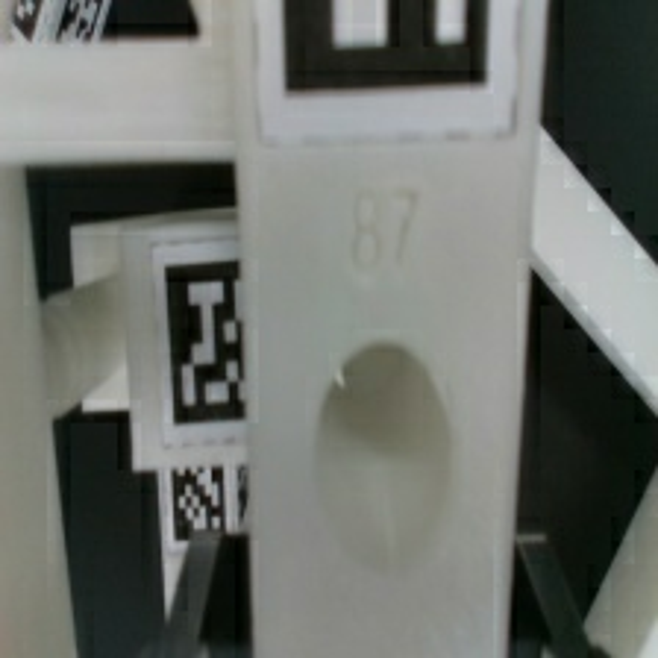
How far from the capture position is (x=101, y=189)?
0.657ft

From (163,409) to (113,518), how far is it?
13.2cm

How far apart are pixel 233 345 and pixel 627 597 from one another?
0.176 m

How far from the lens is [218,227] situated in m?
0.101

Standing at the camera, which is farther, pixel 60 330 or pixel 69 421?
pixel 69 421

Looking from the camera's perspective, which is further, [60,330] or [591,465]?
[591,465]

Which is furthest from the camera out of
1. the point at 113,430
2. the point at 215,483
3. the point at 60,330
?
the point at 113,430

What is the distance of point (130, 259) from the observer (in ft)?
0.333

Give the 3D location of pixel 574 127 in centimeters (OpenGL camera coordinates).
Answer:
(9.5, 4.4, -18.5)

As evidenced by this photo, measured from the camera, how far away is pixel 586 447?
0.197m

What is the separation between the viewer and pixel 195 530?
0.185 meters

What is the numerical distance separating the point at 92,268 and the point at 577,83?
177mm

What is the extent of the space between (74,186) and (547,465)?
214mm

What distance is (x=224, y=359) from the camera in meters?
0.104

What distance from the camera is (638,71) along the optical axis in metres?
0.181

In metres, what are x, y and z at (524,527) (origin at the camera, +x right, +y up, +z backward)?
(0.083, -0.050, -0.203)

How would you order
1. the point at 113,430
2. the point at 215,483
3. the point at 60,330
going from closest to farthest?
the point at 60,330 → the point at 215,483 → the point at 113,430

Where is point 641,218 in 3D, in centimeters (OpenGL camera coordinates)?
(12.4, 2.4, -18.7)

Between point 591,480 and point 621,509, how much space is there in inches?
0.58

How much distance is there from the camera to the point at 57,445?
21.3cm

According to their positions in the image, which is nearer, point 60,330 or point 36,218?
point 60,330

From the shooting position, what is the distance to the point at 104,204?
0.658ft
